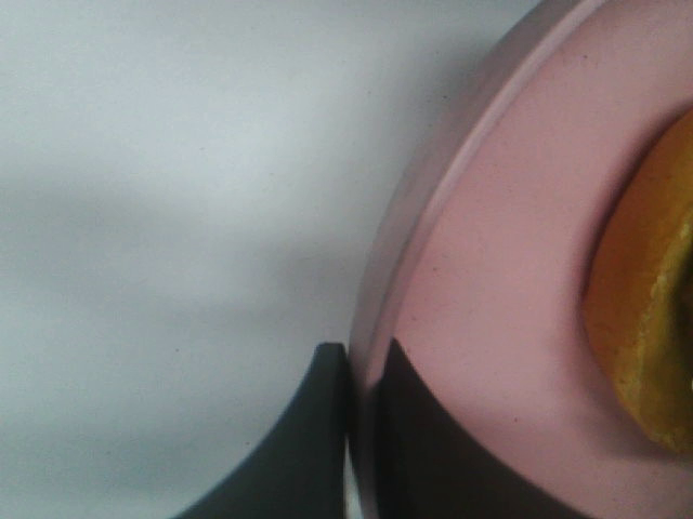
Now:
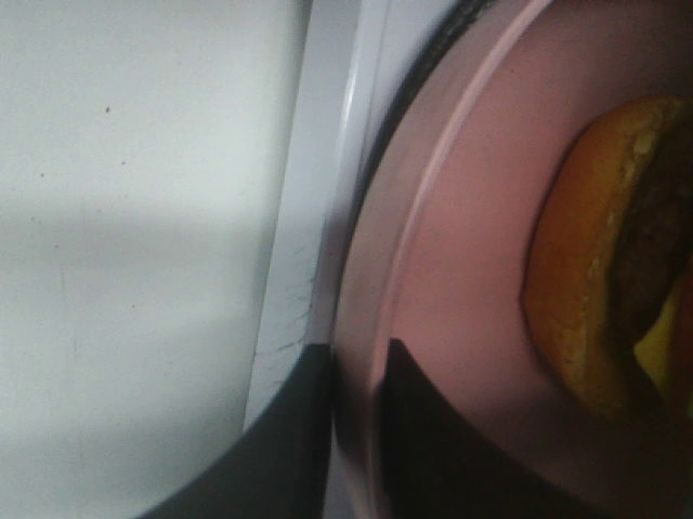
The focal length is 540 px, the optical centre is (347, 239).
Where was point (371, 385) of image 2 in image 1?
moved
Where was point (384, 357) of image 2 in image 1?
on the gripper
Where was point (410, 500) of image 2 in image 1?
on the gripper
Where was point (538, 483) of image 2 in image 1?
on the gripper
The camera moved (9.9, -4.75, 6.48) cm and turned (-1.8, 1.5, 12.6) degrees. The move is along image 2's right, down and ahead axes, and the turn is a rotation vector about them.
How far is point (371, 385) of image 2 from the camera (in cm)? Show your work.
In image 1: it moved, so can't triangulate
Estimated depth ≈ 10.3 cm
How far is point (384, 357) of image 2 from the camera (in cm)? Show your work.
In image 1: it moves with the camera, so can't triangulate
Estimated depth ≈ 10.3 cm
